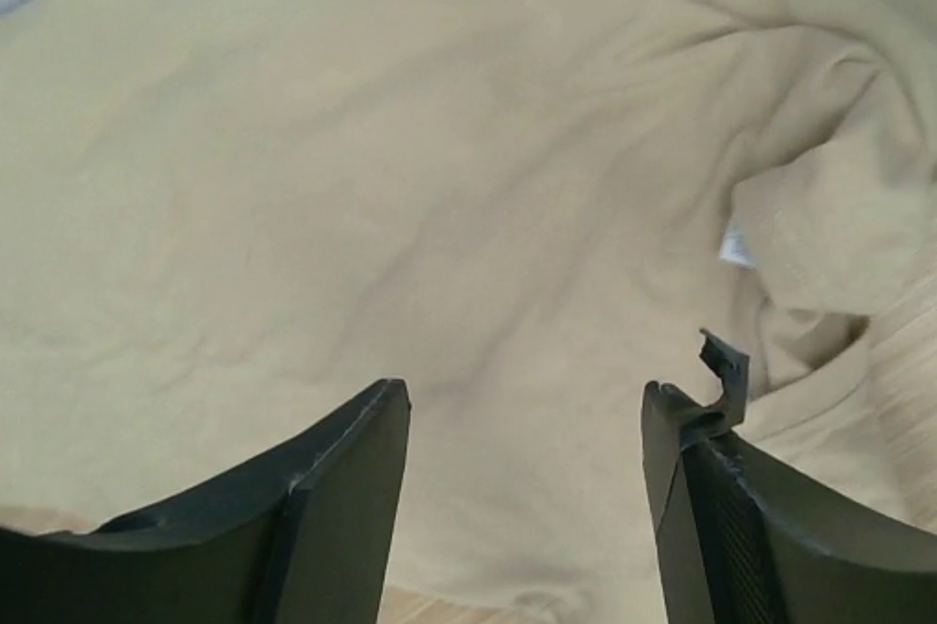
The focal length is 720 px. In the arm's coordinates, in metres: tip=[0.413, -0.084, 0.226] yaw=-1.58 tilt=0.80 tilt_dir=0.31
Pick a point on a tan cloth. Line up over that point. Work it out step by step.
Tan cloth: at (431, 127)
Going straight down, the gripper lands at: (665, 298)
Gap right in the picture ≈ -0.121 m
Gap up in the picture ≈ 0.084 m
Picture right, in the arm's axes = (cos(yaw), sin(yaw)) = (cos(-1.58), sin(-1.58)) = (-0.009, -1.000)
Picture up, in the arm's axes = (-sin(yaw), cos(yaw)) = (1.000, -0.009)
Move = gap right · picture right + gap up · picture up = -0.121 · (-0.009, -1.000) + 0.084 · (1.000, -0.009) = (0.085, 0.120) m
Goal = tip + move = (0.413, -0.084) + (0.085, 0.120) = (0.498, 0.036) m
Distance to move = √(0.085² + 0.120²) = 0.147 m
Lined up already (within 0.02 m)? 0.147 ≥ 0.02, so no
